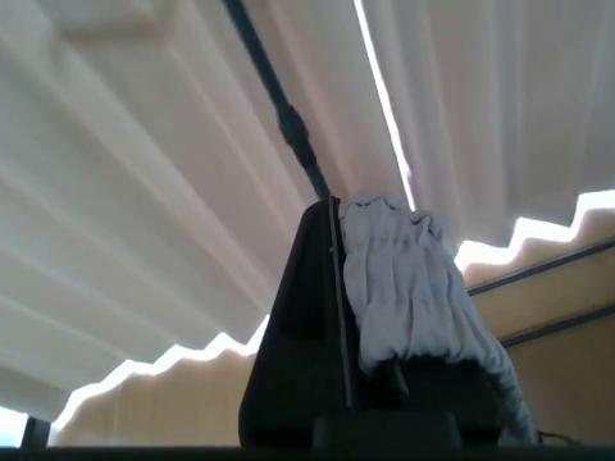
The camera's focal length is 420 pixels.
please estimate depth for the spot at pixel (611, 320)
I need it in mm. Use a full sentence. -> The spot at pixel (611, 320) is at a depth of 1000 millimetres.
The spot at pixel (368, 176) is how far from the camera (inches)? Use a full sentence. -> The estimated depth of the spot at pixel (368, 176) from the camera is 35.8 inches.
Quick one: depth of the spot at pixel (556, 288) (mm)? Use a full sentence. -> From the viewpoint of this photo, the spot at pixel (556, 288) is 1090 millimetres away.
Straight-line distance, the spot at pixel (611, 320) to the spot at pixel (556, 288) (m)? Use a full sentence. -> The straight-line distance between the spot at pixel (611, 320) and the spot at pixel (556, 288) is 0.140 metres.
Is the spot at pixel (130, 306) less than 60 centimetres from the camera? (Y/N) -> N
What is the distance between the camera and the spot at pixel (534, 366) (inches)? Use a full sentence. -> The spot at pixel (534, 366) sits 39.6 inches from the camera.
